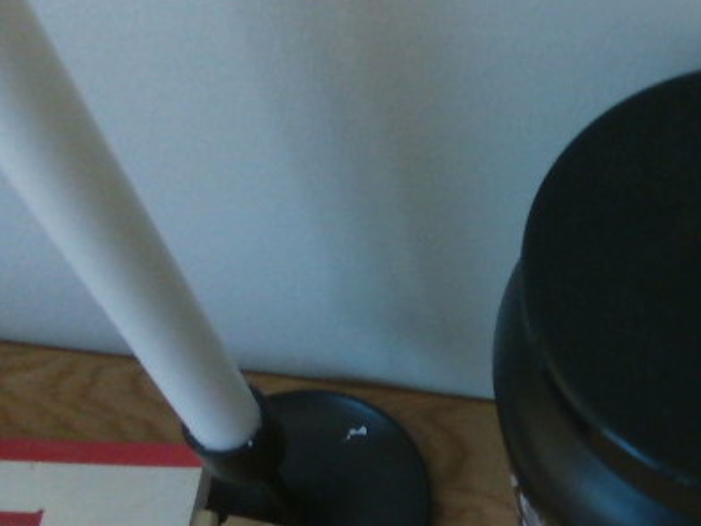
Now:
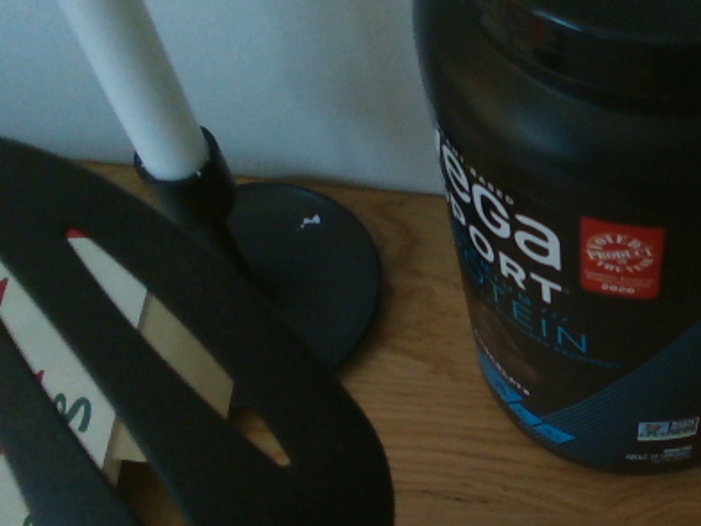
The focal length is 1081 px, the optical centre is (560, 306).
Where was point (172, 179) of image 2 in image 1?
[223, 449]
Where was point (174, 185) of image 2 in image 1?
[224, 454]
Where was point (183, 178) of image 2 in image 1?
[234, 447]
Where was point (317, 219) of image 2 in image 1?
[363, 430]
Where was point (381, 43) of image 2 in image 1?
[439, 281]
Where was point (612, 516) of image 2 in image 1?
out of view
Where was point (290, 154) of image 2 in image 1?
[337, 360]
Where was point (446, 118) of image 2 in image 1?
[528, 484]
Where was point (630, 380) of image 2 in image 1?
out of view
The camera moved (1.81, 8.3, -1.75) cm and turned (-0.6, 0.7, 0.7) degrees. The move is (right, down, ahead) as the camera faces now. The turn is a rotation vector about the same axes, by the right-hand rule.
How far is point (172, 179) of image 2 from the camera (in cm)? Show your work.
In image 1: (223, 449)
Lens distortion: small
Corrected for the turn = (223, 449) rotated by (0.6, -0.7, -0.7) degrees = (211, 442)
Disparity in y = 442 - 179 = 263 px
Pixels from centre = 442 - 306 = 136 px
Depth = (focal length * move down - pixels from centre * move ahead) / disparity = (1081 * 8.3 - 136 * (-1.75)) / 263 = (8972.3 - (-238)) / 263 = 9210.3 / 263 = 35.0 cm
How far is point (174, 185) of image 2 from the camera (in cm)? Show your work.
In image 1: (224, 454)
Lens distortion: small
Corrected for the turn = (224, 454) rotated by (0.6, -0.7, -0.7) degrees = (212, 447)
Disparity in y = 447 - 185 = 262 px
Pixels from centre = 447 - 306 = 141 px
Depth = (focal length * move down - pixels from centre * move ahead) / disparity = (1081 * 8.3 - 141 * (-1.75)) / 262 = (8972.3 - (-246.75)) / 262 = 9219.05 / 262 = 35.2 cm
